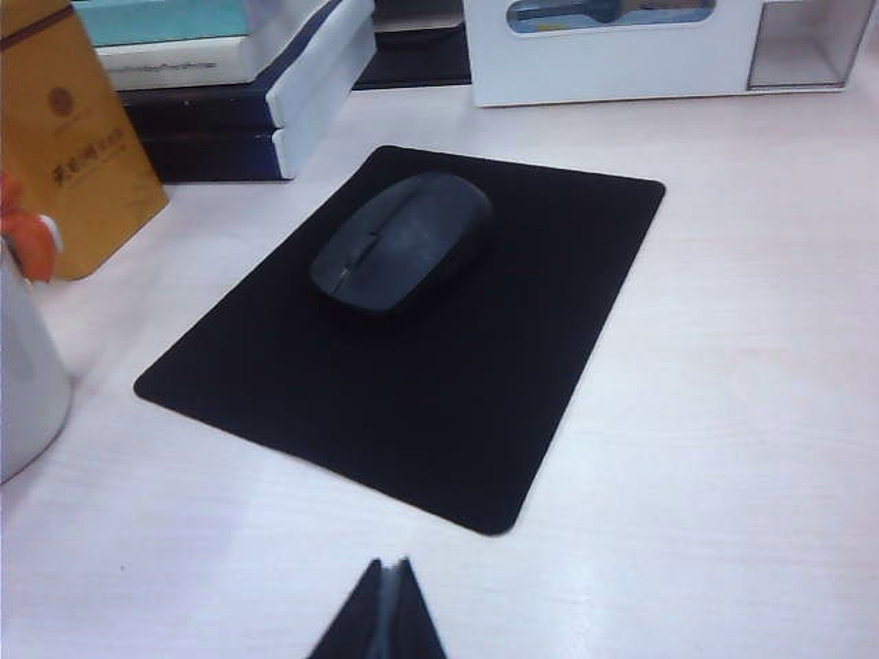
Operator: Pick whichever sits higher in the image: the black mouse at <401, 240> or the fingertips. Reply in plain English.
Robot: In the image, the black mouse at <401, 240> appears higher than the fingertips.
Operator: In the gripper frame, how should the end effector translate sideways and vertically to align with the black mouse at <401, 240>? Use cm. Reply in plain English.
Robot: The alignment correction needed for the black mouse at <401, 240> in the gripper's frame is 1.6 centimeters left and 3.3 centimeters down.
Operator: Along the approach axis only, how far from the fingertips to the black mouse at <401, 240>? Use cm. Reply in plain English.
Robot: Projected onto the approach axis, the distance from the fingertips to the black mouse at <401, 240> comes to 19.9 centimeters.
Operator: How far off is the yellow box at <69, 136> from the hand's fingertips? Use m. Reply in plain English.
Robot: Distance from the claw tips to the yellow box at <69, 136> is estimated at 0.319 meters.
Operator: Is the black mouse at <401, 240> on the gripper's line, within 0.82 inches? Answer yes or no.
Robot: no
